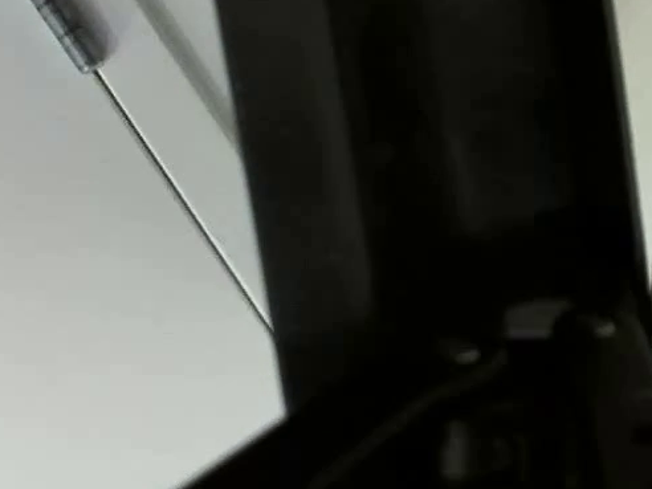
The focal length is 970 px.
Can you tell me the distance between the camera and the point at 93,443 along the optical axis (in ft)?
2.290

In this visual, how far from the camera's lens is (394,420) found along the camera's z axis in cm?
10.8

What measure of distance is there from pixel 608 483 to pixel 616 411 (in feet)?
0.041

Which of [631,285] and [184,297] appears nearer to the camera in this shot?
[631,285]

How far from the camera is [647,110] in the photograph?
0.635m

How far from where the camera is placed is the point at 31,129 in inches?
26.95

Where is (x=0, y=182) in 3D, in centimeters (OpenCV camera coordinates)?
(-21.6, -4.3, 68.9)

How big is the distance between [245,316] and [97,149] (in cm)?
15.0

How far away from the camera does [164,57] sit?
0.658 metres

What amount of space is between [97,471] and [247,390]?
0.388 feet

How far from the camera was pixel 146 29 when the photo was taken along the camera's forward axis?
66.0 cm

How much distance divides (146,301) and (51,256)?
72 millimetres

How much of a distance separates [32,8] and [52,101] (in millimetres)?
64

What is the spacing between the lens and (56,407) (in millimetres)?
698

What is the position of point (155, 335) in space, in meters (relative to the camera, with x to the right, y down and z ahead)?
(-0.111, 0.060, 0.675)

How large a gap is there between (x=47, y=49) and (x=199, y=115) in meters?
0.116

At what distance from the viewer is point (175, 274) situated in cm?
66.9

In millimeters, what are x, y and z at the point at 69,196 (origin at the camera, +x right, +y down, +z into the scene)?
(-169, -33, 681)

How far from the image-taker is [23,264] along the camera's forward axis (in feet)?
2.265

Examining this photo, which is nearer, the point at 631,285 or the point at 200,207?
the point at 631,285
